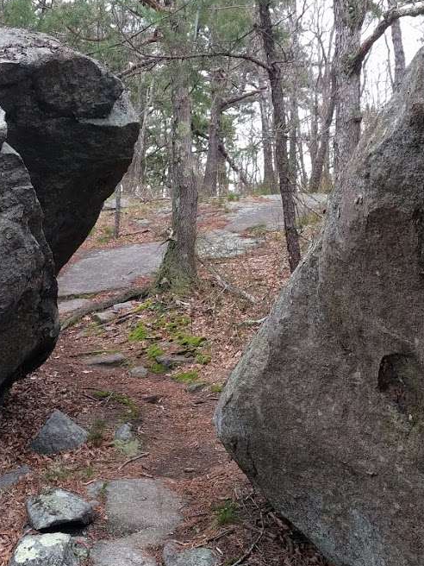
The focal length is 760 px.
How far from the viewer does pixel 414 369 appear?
3.86 m

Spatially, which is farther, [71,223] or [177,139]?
[177,139]

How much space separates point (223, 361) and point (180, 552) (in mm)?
4126

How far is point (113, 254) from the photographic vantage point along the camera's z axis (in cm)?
1542

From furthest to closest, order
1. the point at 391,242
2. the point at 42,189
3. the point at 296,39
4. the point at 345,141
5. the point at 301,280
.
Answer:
the point at 296,39
the point at 345,141
the point at 42,189
the point at 301,280
the point at 391,242

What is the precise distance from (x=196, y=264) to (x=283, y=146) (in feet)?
8.64

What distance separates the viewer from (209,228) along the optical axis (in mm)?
15877

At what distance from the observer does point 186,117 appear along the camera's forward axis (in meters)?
11.8

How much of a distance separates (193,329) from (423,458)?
6.51 metres

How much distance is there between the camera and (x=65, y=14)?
9683mm

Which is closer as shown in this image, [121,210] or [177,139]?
[177,139]

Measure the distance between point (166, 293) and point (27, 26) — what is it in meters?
4.10

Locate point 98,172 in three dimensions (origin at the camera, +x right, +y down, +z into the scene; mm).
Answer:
(-1186, -1143, 7980)

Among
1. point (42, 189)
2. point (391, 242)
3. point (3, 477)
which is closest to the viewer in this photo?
point (391, 242)

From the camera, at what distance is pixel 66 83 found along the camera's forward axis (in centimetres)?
717

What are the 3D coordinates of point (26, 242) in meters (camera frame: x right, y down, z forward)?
(-1.52, -0.32, 6.21)

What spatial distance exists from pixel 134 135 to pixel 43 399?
2.87m

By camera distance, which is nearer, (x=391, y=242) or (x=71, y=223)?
(x=391, y=242)

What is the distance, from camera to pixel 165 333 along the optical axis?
33.5 feet

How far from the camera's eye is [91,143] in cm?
762

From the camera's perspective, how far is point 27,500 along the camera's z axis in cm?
566

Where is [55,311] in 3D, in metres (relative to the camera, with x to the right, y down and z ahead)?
(-1.51, 0.28, 7.27)

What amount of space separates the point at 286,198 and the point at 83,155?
11.3ft
